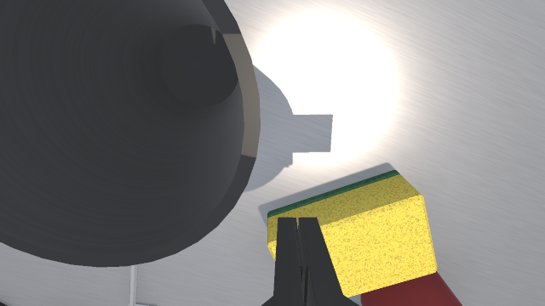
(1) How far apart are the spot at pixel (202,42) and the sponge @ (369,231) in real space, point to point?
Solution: Roughly 138 millimeters in a straight line.
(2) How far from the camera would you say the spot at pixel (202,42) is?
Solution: Maybe 144 millimeters.
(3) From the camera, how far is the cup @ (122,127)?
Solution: Somewhere near 106 millimeters.
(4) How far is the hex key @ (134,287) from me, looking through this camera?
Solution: 208 millimeters, roughly.
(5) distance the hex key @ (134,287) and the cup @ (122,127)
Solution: The distance is about 159 millimeters.
